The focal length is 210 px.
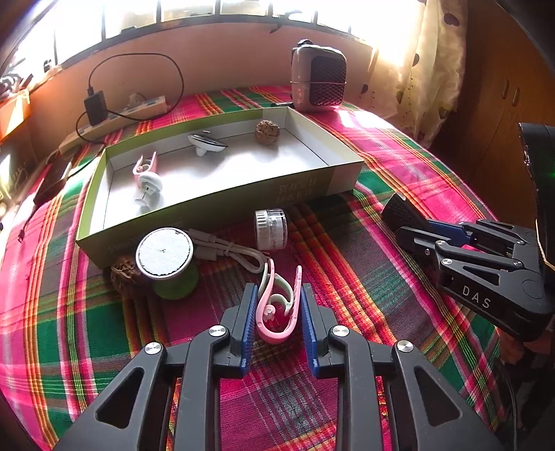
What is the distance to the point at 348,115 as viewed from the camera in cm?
37.0

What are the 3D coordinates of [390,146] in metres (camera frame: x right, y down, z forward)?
(0.186, -0.147, 0.294)

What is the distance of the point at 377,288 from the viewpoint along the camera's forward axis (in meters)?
0.14

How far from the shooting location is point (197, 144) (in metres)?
0.20

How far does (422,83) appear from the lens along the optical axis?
0.47 meters

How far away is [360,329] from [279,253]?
0.07 metres

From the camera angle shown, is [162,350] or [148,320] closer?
[162,350]

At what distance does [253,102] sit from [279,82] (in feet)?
0.68

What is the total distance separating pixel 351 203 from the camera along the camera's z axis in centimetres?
18.7

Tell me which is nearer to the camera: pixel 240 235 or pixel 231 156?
pixel 240 235

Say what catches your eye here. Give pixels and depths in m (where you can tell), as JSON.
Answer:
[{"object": "green spool", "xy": [167, 257], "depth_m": 0.102}, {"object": "grey cable", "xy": [229, 251]}, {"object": "clear ribbed jar", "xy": [272, 229]}, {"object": "walnut", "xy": [267, 131], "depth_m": 0.222}, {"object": "shallow open box", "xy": [221, 204], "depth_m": 0.138}, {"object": "pink-and-white clip", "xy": [138, 169], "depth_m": 0.173}]

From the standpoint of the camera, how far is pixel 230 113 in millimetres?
222

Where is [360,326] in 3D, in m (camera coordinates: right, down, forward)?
(0.052, 0.056, 0.118)

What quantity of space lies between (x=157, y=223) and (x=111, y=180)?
0.14 metres

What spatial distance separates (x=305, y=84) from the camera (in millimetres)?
290

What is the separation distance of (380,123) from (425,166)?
0.540ft

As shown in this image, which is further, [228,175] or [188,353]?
[228,175]

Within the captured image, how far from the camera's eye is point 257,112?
0.24m
